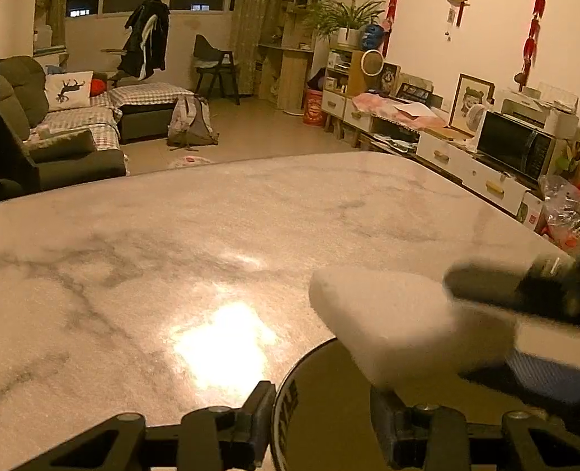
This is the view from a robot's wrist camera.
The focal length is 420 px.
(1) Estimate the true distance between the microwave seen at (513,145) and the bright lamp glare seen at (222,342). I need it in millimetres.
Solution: about 2303 millimetres
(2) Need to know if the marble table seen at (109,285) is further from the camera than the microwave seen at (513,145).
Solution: no
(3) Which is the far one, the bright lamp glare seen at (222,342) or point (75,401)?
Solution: the bright lamp glare seen at (222,342)
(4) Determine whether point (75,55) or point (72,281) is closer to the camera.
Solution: point (72,281)
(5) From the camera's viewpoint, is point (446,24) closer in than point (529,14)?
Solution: no
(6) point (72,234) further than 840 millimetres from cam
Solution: no
